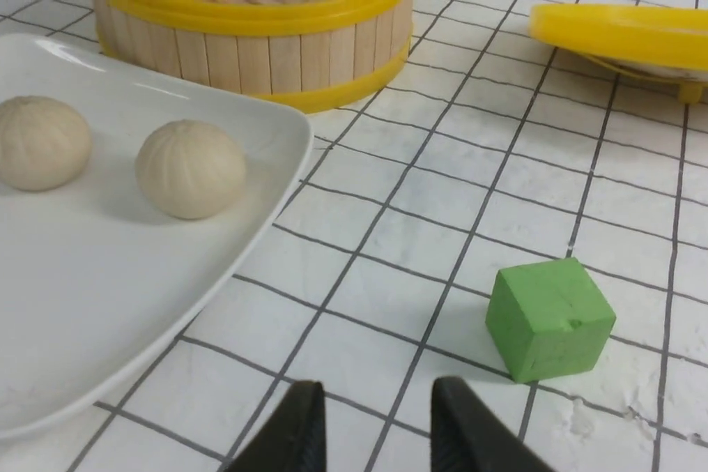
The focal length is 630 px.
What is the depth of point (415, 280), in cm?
29.9
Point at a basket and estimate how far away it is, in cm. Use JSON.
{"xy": [306, 54], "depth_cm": 37.6}
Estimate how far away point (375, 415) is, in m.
0.246
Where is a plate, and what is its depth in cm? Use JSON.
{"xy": [55, 281], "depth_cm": 28.5}
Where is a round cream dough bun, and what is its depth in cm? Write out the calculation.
Position in the image: (33, 138)
Edge pixels: (34, 96), (34, 191)
Size in pixels = 191 - 96 = 95 px
Physical size ≈ 4.7 cm
Depth = focal length * physical size / size in pixels = 630 * 4.7 / 95 = 31.2 cm
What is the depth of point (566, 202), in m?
0.347
